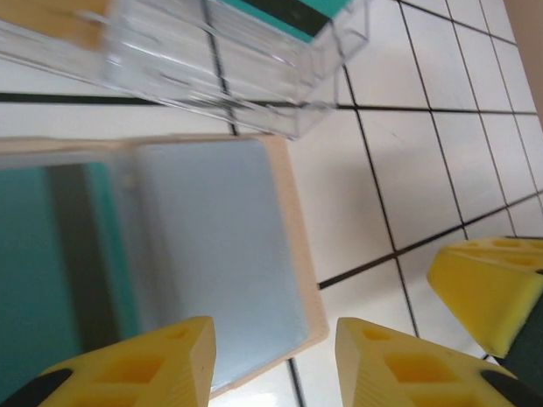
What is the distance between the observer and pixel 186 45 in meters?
0.162

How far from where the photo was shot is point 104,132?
13.2 centimetres

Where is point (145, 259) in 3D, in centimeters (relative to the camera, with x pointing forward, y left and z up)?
(12.7, 4.6, -2.1)

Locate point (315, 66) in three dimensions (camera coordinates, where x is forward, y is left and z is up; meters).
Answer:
(0.214, -0.027, 0.084)

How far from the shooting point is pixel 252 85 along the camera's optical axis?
0.593ft

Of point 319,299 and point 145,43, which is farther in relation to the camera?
point 319,299

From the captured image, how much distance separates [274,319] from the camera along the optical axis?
0.153 m

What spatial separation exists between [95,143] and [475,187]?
0.308 meters

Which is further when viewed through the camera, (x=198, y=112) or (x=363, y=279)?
(x=363, y=279)

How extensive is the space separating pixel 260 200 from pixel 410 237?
0.125 meters

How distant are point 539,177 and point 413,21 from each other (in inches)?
10.37

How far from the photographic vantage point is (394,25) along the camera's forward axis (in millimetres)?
283

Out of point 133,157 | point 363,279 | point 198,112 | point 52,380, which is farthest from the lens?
point 363,279

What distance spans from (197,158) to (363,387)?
110 mm

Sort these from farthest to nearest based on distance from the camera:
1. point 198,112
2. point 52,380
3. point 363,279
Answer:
point 363,279, point 198,112, point 52,380

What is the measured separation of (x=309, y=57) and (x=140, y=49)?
105 mm

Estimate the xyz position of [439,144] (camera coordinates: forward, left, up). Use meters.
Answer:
(0.287, -0.139, 0.049)

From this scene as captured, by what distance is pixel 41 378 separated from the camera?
0.062m

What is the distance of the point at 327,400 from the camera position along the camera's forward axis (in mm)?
168

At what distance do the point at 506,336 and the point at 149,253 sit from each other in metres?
0.128

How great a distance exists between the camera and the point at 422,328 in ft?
0.731

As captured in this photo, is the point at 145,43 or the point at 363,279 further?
the point at 363,279

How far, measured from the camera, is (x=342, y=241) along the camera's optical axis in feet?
0.645
